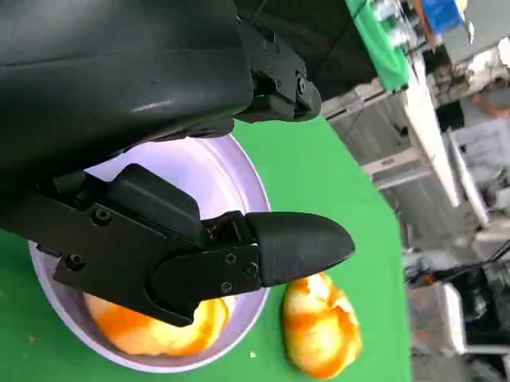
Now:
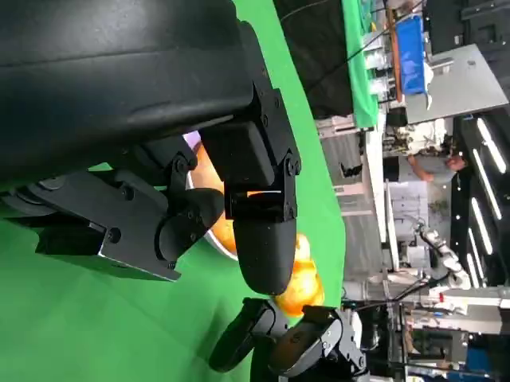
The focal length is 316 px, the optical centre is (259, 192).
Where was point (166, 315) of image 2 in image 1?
out of view
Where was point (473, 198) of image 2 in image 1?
out of view
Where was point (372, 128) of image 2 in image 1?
[406, 86]
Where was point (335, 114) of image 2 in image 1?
[357, 82]
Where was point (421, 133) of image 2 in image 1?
[482, 62]
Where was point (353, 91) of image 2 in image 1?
[370, 52]
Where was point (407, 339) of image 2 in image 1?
out of view
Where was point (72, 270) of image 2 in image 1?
out of view
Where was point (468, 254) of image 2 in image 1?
out of view
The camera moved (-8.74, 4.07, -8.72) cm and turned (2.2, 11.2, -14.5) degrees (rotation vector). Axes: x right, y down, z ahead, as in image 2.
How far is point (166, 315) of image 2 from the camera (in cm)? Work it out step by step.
In image 1: out of view, so can't triangulate
Estimated depth ≈ 21.8 cm
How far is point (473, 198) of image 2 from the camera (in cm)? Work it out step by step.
In image 1: out of view, so can't triangulate
Estimated depth ≈ 502.2 cm
